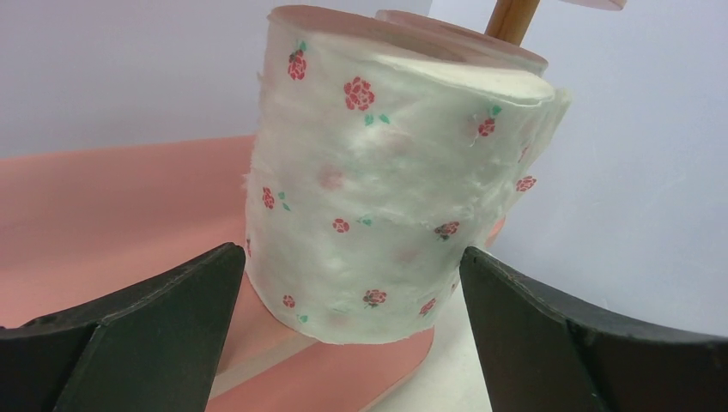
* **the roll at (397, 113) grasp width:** 3.7 in.
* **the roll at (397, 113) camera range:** 4.1 in.
